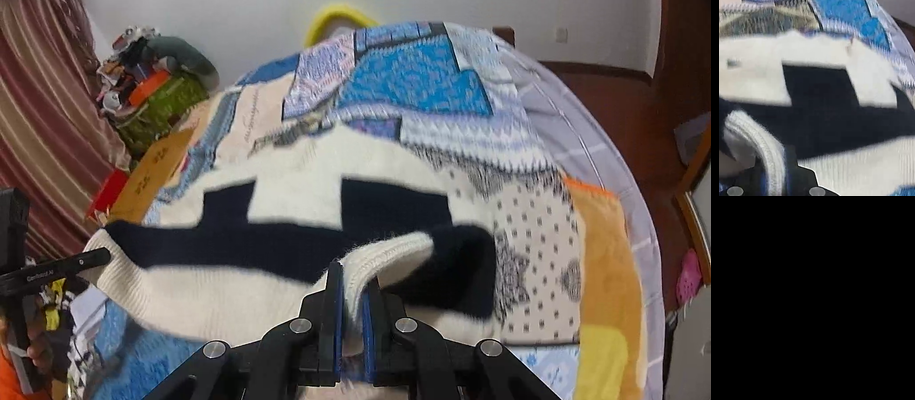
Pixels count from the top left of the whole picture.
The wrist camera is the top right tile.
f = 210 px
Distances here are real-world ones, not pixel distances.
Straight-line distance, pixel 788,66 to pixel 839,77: 7.3 cm.
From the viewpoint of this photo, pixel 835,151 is 19.9 cm away.
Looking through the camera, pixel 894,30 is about 69.6 cm away.
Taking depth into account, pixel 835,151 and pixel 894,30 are 64.1 cm apart.
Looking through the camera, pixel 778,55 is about 27.2 cm away.
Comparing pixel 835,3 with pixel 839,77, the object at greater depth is pixel 835,3.
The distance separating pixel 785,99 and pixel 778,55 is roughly 7.5 cm.
